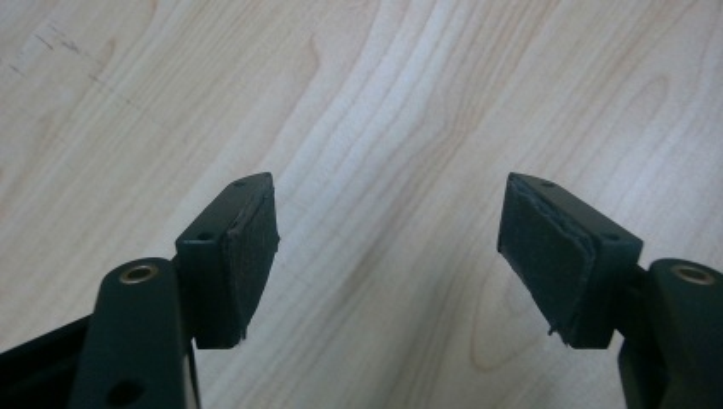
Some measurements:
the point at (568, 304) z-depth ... 0.076 m
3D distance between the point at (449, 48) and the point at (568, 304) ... 0.119 m
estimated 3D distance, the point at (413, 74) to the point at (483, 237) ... 0.074 m
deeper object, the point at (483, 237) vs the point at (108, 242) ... The point at (108, 242)
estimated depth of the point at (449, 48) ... 0.157 m
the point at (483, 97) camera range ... 0.147 m
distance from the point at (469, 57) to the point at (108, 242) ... 0.171 m
